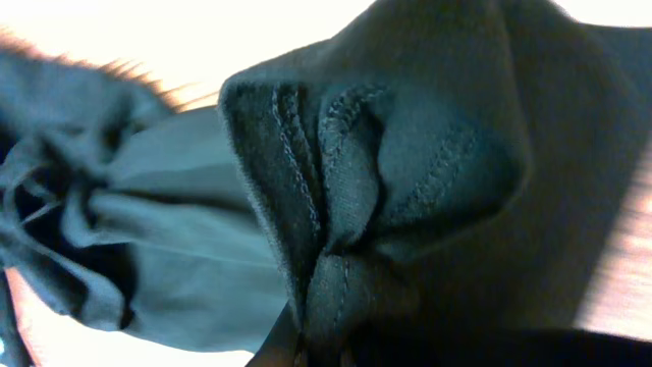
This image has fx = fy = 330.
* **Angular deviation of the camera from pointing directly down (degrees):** 30
